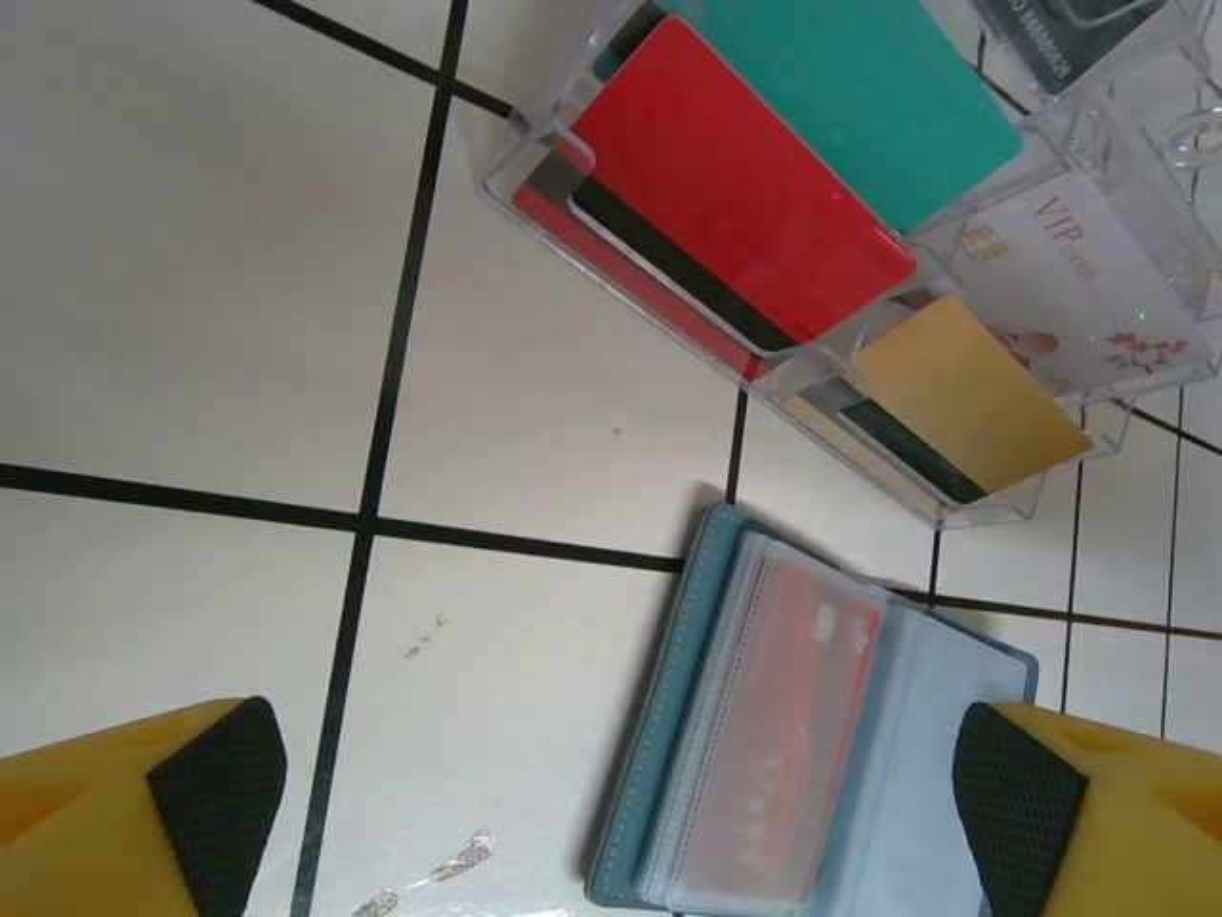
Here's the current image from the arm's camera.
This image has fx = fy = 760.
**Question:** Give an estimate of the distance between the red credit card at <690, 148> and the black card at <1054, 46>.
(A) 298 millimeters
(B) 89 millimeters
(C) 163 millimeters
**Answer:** (B) 89 millimeters

